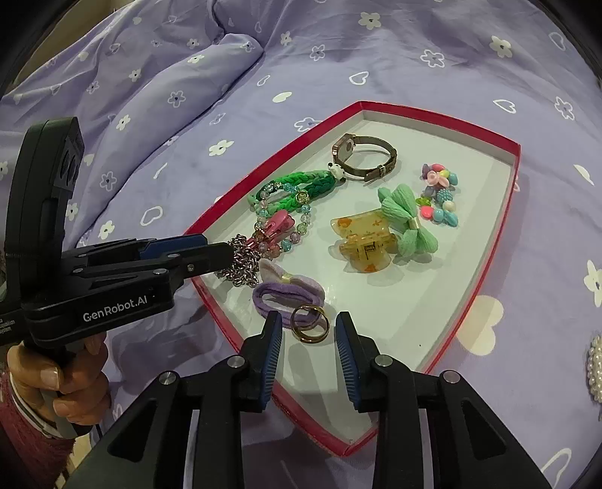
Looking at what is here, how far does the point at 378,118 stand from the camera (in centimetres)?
25.2

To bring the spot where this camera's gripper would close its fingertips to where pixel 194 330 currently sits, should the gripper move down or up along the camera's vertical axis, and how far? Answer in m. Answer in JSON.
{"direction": "down", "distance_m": 0.019}

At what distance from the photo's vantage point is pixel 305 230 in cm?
18.4

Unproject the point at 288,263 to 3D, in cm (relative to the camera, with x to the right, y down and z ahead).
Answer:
(-1.3, 0.4, 17.3)

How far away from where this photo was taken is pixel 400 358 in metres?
0.111

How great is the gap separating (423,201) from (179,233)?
0.244 metres

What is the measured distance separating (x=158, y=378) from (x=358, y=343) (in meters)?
0.079

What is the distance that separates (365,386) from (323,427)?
0.061 m

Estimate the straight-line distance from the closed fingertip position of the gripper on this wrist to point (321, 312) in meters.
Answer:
0.010

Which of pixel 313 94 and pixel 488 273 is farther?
pixel 313 94

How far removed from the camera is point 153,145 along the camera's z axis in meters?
0.408

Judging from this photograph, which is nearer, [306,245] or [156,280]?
[156,280]

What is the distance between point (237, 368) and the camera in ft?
0.241

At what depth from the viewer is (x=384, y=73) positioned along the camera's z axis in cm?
26.8

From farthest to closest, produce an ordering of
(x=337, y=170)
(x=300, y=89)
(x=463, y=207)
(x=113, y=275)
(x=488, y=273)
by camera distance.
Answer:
(x=300, y=89) → (x=337, y=170) → (x=463, y=207) → (x=488, y=273) → (x=113, y=275)

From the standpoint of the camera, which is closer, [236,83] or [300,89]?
[300,89]

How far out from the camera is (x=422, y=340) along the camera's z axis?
112 mm

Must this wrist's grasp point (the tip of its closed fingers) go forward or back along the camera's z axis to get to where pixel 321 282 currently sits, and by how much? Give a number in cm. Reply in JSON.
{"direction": "forward", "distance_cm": 2.6}

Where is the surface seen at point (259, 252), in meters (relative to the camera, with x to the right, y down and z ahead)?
(-0.036, -0.004, 0.178)

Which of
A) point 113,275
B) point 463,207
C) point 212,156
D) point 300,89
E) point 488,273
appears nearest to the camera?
point 113,275

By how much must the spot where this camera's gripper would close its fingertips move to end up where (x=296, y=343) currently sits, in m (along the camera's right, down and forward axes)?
(-0.007, 0.016, 0.006)

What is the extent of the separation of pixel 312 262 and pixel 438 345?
0.102 metres

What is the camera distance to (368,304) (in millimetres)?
136

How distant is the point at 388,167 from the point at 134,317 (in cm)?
22.0

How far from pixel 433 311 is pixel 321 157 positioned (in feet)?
0.636

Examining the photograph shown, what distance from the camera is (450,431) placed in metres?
0.040

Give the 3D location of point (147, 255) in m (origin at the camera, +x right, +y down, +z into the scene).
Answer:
(-0.115, -0.002, 0.141)
